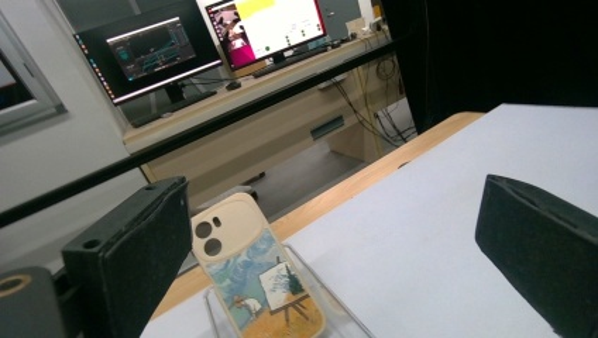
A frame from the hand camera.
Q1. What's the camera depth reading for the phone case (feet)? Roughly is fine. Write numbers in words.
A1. One foot.

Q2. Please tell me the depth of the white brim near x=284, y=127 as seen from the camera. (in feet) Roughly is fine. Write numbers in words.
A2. Can't see any white brim.

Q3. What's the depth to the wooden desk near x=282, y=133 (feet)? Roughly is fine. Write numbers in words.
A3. Five feet.

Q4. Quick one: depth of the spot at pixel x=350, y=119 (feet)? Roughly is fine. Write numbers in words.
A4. Six feet.

